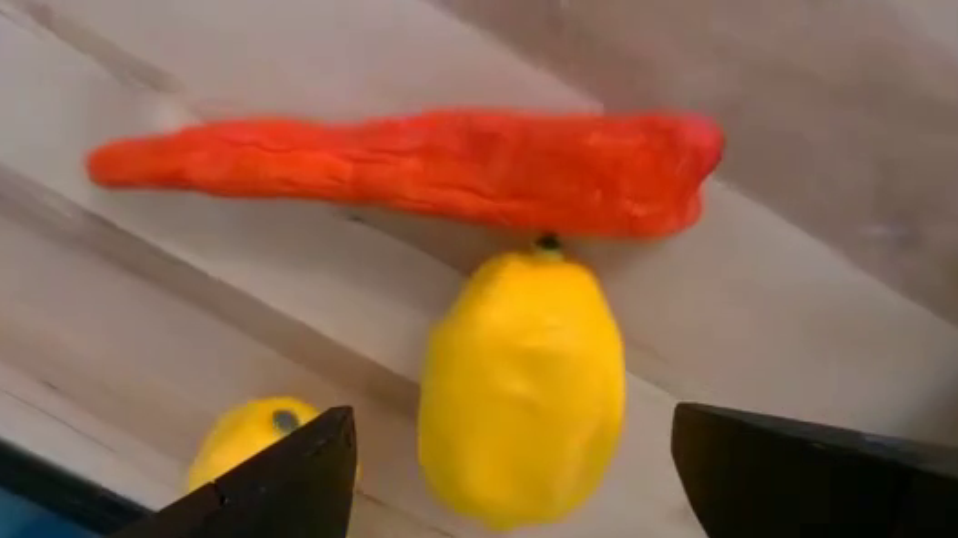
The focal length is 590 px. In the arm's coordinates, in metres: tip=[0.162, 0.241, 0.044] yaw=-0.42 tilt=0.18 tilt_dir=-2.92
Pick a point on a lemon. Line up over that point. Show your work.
Lemon: pixel (518, 386)
Where the gripper would land: (523, 384)
Error right in the picture ≈ -0.001 m
Error up in the picture ≈ 0.000 m
Picture right, in the arm's axes = (cos(yaw), sin(yaw)) = (cos(-0.42), sin(-0.42)) = (0.913, -0.408)
Picture up, in the arm's axes = (-sin(yaw), cos(yaw)) = (0.408, 0.913)
Move = error right × picture right + error up × picture up = -0.001 × (0.913, -0.408) + 0.000 × (0.408, 0.913) = (-0.001, 0.000) m
Goal = tip + move = (0.162, 0.241) + (-0.001, 0.000) = (0.161, 0.241) m
Length of the move = √((-0.001)² + 0.000²) = 0.001 m
Already lined up (within 0.02 m)? 0.001 < 0.02, so yes
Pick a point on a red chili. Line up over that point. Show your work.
Red chili: pixel (413, 171)
Where the gripper would land: (523, 384)
Error right in the picture ≈ -0.026 m
Error up in the picture ≈ 0.039 m
Picture right, in the arm's axes = (cos(yaw), sin(yaw)) = (cos(-0.42), sin(-0.42)) = (0.913, -0.408)
Picture up, in the arm's axes = (-sin(yaw), cos(yaw)) = (0.408, 0.913)
Move = error right × picture right + error up × picture up = -0.026 × (0.913, -0.408) + 0.039 × (0.408, 0.913) = (-0.008, 0.046) m
Goal = tip + move = (0.162, 0.241) + (-0.008, 0.046) = (0.154, 0.287) m
Length of the move = √((-0.008)² + 0.046²) = 0.047 m
Already lined up (within 0.02 m)? 0.047 ≥ 0.02, so no
